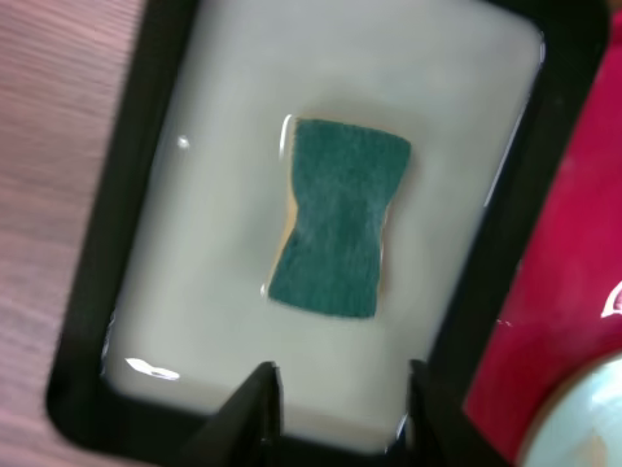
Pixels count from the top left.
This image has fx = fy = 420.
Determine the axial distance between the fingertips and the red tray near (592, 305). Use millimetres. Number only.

128

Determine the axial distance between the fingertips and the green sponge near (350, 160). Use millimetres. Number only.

113

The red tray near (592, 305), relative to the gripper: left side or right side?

right

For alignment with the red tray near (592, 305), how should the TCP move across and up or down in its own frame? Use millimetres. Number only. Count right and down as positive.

[144, 71]

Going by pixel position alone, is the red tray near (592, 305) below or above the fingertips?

above

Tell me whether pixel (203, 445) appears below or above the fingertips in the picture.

below

